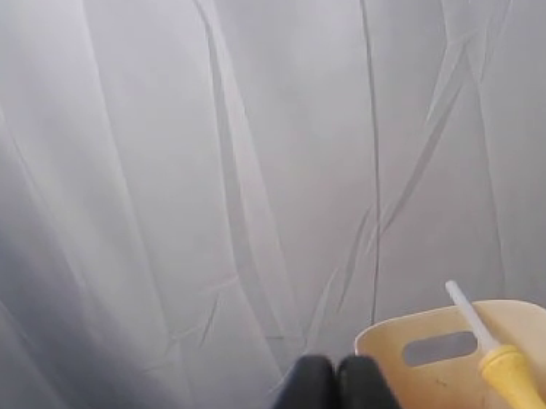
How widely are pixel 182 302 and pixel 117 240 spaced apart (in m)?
0.105

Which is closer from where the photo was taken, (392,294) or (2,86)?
(2,86)

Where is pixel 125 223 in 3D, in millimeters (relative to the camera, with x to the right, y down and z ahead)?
(-168, 22, 841)

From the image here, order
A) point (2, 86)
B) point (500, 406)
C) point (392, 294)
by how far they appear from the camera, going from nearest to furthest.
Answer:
point (500, 406) < point (2, 86) < point (392, 294)

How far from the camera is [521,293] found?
0.864 metres

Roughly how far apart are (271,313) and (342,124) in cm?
24.3

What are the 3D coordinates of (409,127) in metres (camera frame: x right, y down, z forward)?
(0.159, -0.090, 0.824)

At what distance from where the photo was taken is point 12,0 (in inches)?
30.76

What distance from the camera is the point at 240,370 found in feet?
2.915

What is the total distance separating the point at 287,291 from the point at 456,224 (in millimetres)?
219

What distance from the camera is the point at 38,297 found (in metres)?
0.892

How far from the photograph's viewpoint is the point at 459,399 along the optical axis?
698mm

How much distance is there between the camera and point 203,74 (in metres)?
0.805

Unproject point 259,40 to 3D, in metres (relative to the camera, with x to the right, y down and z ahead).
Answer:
(-0.014, -0.182, 0.800)

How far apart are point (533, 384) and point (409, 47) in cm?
39.7

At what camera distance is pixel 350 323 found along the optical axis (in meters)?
0.869

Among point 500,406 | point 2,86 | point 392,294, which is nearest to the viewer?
point 500,406

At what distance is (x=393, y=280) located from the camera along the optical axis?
859mm

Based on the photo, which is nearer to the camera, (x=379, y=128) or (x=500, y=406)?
(x=500, y=406)

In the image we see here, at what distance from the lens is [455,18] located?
2.642 ft

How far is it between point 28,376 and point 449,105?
0.633 m

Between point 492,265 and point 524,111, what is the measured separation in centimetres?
18.9
